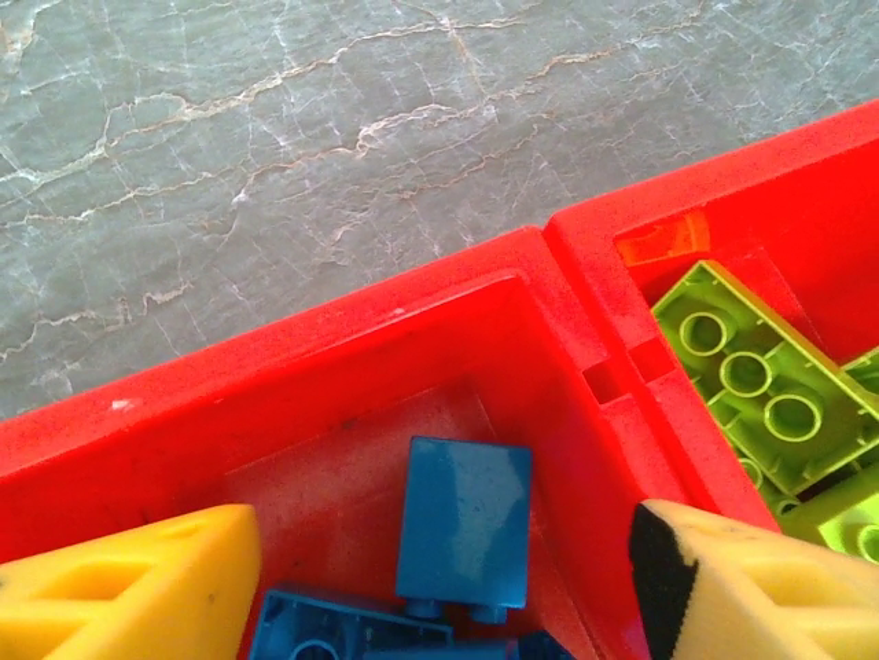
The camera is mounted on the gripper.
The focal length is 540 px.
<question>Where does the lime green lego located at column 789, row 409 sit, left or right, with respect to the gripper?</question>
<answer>Right</answer>
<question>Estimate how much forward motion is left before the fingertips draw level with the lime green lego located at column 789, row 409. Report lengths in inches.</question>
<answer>2.0 in</answer>
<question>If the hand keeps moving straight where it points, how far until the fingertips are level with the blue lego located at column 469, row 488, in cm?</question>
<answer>3.5 cm</answer>
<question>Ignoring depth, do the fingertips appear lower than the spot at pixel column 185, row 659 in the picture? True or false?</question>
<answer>False</answer>
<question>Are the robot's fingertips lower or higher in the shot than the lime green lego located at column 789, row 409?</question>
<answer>Lower</answer>
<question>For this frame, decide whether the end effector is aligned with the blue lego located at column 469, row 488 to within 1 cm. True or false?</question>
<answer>False</answer>
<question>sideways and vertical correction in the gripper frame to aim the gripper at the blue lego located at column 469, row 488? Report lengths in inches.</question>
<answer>Right by 0.3 in, down by 0.8 in</answer>
